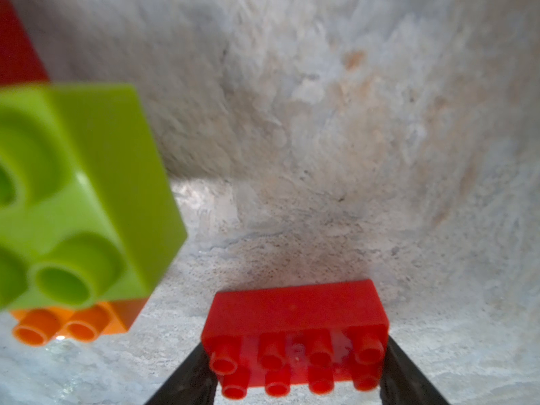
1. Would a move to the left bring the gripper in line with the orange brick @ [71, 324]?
yes
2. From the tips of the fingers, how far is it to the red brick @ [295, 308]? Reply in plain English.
Straight-line range from the fingertips to the red brick @ [295, 308]: 24 millimetres.
